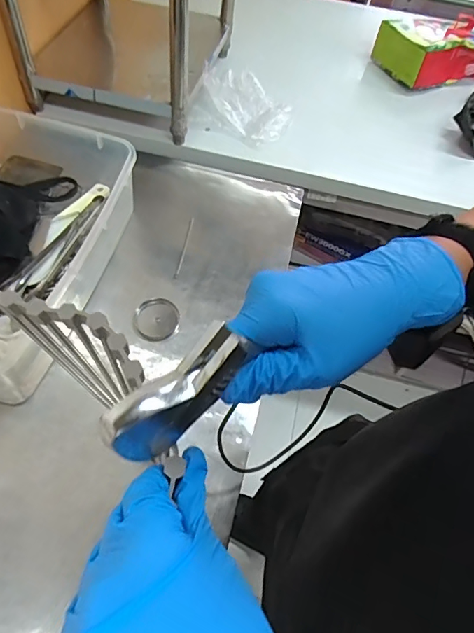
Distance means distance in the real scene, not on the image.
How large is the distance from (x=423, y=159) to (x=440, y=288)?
0.81 m

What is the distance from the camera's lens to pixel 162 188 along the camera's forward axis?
90.0 cm

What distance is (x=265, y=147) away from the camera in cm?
89.9

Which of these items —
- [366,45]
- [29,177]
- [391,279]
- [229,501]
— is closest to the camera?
[391,279]

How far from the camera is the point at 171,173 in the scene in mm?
907

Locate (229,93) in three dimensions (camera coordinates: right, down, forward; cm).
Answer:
(-1.8, -48.9, 96.2)

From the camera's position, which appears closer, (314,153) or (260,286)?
(260,286)

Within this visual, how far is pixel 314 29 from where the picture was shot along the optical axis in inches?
46.63

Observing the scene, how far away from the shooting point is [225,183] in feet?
2.85

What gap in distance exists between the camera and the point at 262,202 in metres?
0.86

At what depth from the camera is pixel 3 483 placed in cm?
57.9

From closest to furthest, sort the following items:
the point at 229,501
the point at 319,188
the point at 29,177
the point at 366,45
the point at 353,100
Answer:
the point at 229,501 < the point at 29,177 < the point at 319,188 < the point at 353,100 < the point at 366,45

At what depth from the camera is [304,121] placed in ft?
3.11

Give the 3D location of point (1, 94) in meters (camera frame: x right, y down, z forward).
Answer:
(-0.439, -0.412, 0.796)

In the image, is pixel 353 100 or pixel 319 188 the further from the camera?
pixel 353 100

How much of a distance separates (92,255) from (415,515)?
58.9 centimetres

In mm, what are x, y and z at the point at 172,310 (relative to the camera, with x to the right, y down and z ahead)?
(-103, -11, 717)

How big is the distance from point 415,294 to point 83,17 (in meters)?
1.10

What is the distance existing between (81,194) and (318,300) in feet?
2.21

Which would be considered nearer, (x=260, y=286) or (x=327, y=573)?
(x=260, y=286)

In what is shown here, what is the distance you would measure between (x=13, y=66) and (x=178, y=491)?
877 mm

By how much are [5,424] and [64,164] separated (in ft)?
1.47

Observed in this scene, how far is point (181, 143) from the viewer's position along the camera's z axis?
0.89 meters
